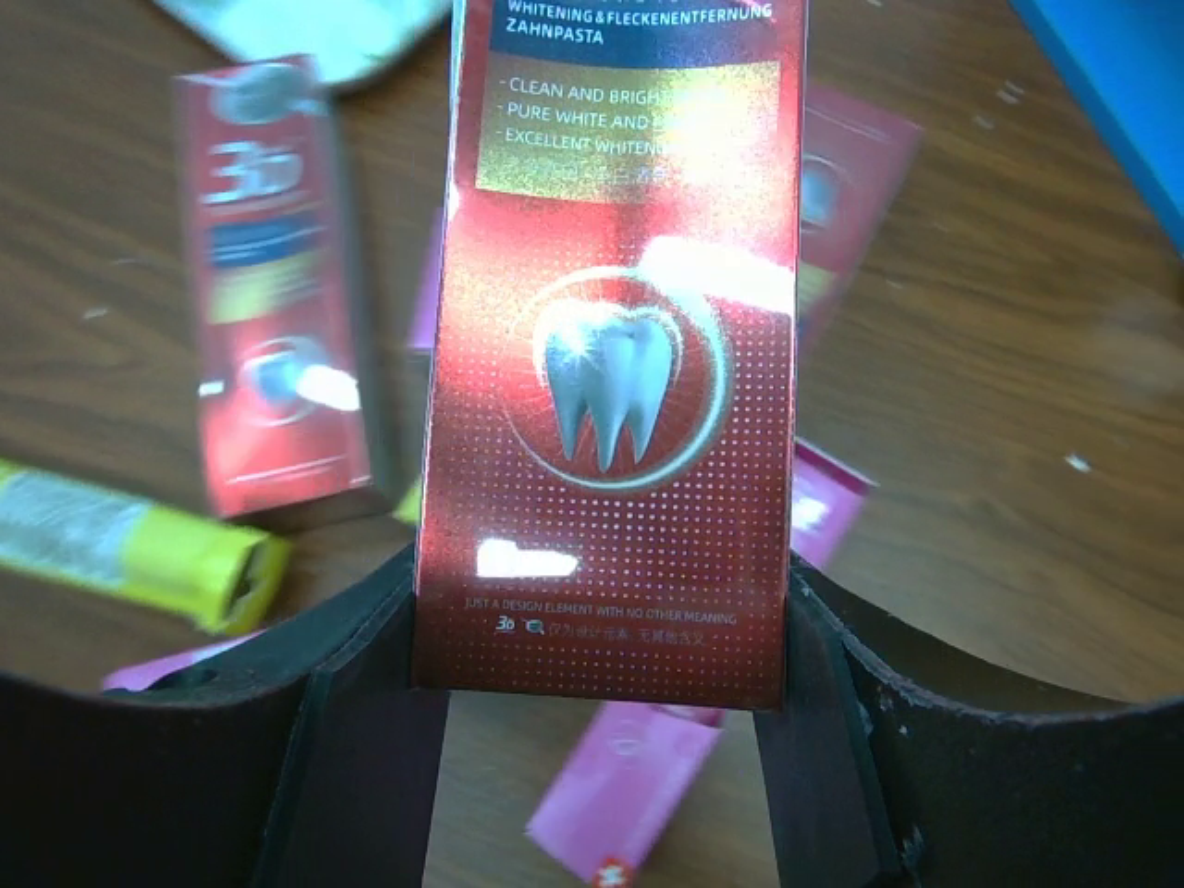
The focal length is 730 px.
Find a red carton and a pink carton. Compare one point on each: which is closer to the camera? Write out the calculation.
Red carton: pixel (605, 535), depth ≈ 10.7 cm
Pink carton: pixel (602, 814), depth ≈ 23.5 cm
Depths: 10.7 < 23.5
Closer to the camera: red carton
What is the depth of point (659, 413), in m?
0.11
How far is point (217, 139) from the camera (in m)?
0.30
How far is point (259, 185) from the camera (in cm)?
29.0
